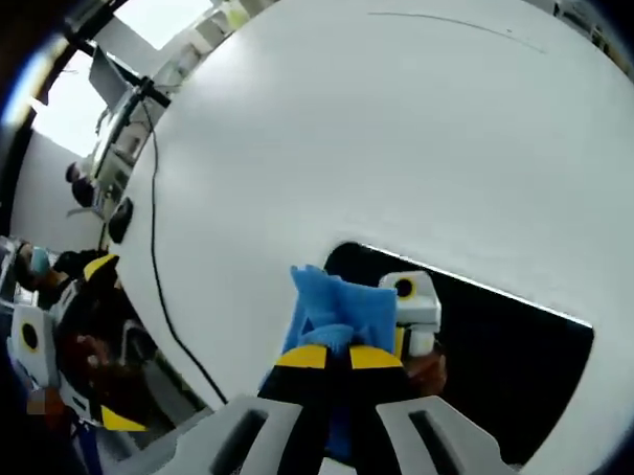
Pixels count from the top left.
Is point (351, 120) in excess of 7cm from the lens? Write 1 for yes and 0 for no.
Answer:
1
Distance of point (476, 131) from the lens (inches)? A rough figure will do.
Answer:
5
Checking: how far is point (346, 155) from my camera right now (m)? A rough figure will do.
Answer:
0.16
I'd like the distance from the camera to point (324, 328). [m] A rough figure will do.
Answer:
0.10
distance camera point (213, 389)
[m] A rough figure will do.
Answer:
0.16
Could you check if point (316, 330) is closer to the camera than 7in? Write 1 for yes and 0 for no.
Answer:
1
